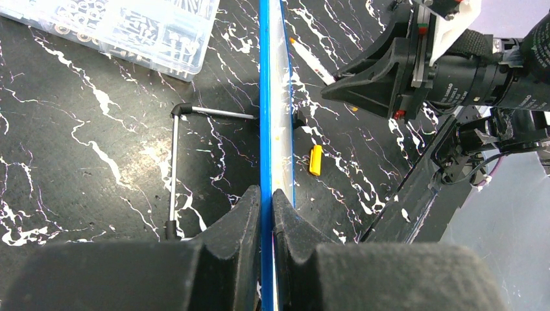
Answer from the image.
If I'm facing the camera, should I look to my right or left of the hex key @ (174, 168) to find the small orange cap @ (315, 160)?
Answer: left
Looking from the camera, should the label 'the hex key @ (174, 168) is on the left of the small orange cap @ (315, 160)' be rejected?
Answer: no
